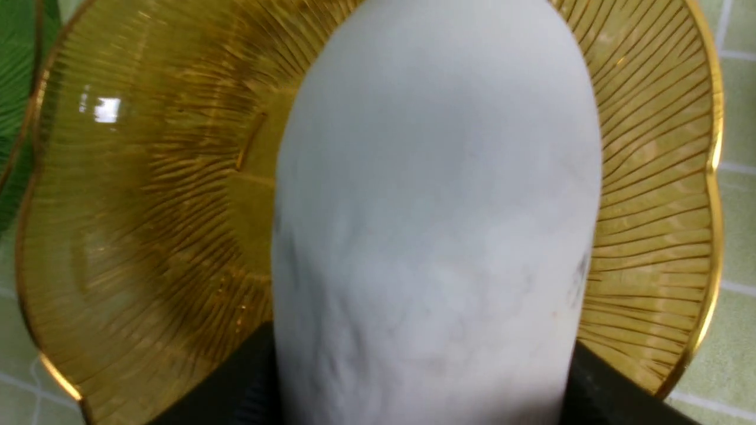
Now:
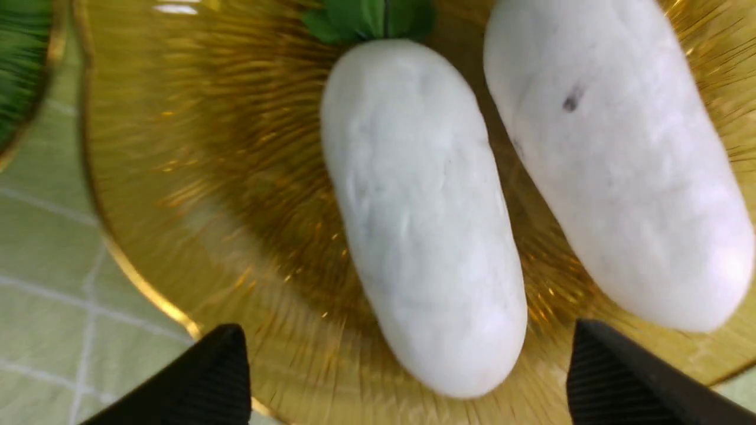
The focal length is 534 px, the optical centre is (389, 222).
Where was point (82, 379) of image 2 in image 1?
out of view
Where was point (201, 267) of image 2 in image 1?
[109, 339]
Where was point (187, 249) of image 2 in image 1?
[98, 323]
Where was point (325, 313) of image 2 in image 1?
hidden
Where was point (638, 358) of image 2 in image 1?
on the gripper
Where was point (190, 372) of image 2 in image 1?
on the gripper
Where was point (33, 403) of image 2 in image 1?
out of view
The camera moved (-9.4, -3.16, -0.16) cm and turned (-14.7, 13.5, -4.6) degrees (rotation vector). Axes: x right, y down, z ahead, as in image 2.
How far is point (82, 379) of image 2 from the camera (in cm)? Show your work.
Same point in image 1: out of view, so can't triangulate
Estimated depth ≈ 22.4 cm
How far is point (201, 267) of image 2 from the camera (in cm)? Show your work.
Same point in image 1: (109, 339)
Lens distortion: small
Without the rotation = (109, 339) rotated by (14.7, -13.5, 4.6) degrees = (-75, 176)
Shift in x = -75 − 201 = -276 px
Pixels from centre = -75 − 389 = -464 px
Depth = (focal length × move right − pixels from centre × move ahead) ÷ shift = (534 × (-9.4) − (-464) × (-0.16)) ÷ (-276) = (-5019.6 − 74.24) ÷ (-276) = -5093.84 ÷ (-276) = 18.5 cm
